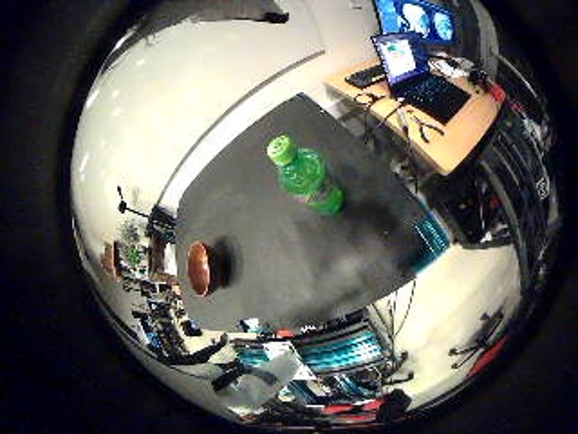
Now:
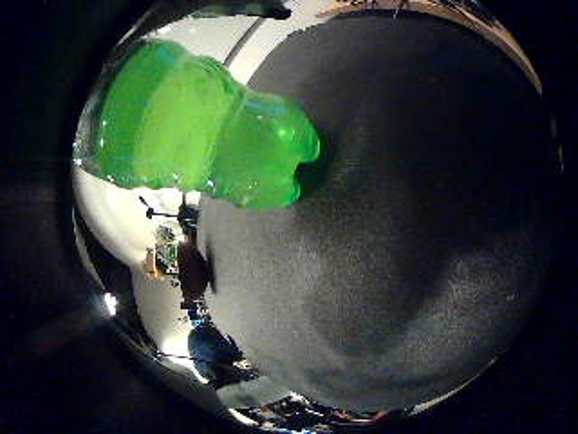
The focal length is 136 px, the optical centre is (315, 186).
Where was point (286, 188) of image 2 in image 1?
[335, 209]
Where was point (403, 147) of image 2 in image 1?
[359, 203]
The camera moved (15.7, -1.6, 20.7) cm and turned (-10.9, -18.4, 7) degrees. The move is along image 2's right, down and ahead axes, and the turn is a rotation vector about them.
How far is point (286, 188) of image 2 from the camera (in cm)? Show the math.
In image 1: (335, 209)
Lens distortion: small
Corrected for the turn = (335, 209) rotated by (10.9, 18.4, -7) degrees = (384, 178)
Shift in x = 384 - 286 = 98 px
Pixels from centre = 384 - 315 = 69 px
Depth = (focal length * move right - pixels from centre * move ahead) / shift = (136 * 15.7 - 69 * 20.7) / 98 = (2135.2 - 1428.3) / 98 = 706.9 / 98 = 7.2 cm
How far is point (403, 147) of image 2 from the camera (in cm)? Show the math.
In image 1: (359, 203)
Lens distortion: too large to triangulate
Estimated depth ≈ 5.2 cm
